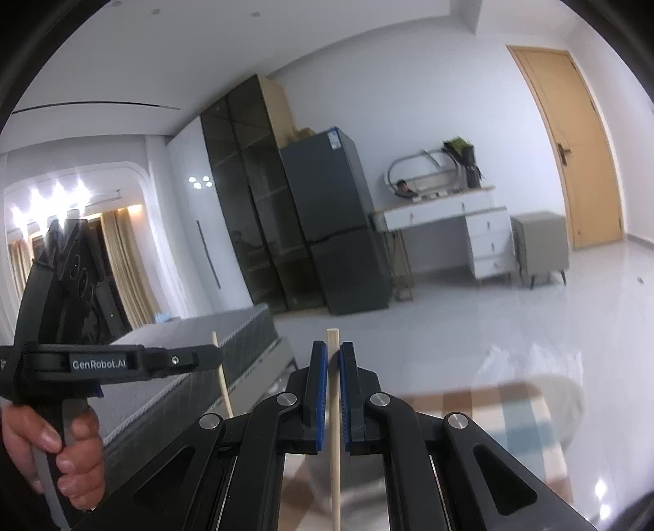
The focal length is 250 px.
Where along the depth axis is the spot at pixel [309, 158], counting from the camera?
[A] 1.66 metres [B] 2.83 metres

A

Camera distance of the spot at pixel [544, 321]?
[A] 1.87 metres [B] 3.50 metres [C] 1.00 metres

C

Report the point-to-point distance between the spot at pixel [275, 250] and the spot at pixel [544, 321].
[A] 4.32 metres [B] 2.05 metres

B

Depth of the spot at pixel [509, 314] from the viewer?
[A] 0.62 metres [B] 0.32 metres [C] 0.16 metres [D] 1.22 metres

D

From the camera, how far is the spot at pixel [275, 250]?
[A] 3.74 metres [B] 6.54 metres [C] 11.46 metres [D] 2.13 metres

D

